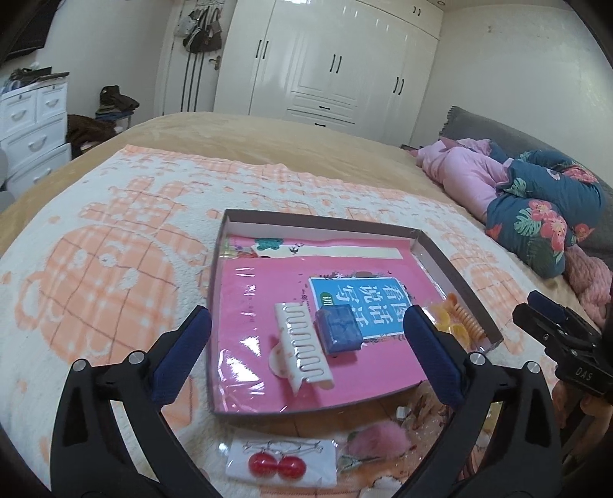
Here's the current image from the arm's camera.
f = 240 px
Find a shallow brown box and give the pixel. (x=323, y=223)
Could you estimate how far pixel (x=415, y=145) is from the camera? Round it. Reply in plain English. The range from the camera to pixel (x=415, y=145) is 250 centimetres.
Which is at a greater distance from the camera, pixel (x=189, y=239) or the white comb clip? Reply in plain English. Of pixel (x=189, y=239) and the white comb clip, the camera is farther from pixel (x=189, y=239).
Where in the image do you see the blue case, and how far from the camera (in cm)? (x=338, y=332), 18 centimetres
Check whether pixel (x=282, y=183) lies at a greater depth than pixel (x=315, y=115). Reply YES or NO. NO
